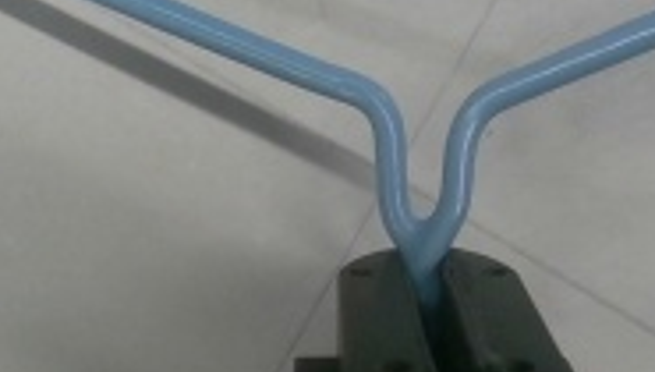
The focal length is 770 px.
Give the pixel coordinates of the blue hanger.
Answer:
(391, 157)

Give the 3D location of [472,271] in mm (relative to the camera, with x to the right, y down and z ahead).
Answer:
(18, 11, 94)

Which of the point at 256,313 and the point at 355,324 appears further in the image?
the point at 256,313

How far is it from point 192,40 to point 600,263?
0.262 feet

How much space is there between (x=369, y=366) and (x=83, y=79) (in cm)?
8.9

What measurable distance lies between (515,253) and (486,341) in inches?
2.29

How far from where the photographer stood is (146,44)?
13.9cm

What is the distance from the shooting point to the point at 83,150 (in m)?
0.140

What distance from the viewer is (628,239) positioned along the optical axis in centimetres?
13.1

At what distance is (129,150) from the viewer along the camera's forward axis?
0.457 ft

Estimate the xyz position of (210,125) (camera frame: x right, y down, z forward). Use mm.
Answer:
(-20, -10, 138)

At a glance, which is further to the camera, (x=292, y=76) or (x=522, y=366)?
(x=292, y=76)

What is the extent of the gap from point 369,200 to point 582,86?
0.041m

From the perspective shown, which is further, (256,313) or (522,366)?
(256,313)

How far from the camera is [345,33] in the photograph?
0.446 ft

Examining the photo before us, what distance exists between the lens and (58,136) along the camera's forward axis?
0.140 meters

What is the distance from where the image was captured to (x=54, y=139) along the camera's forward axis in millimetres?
140

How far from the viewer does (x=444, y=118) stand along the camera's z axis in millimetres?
134
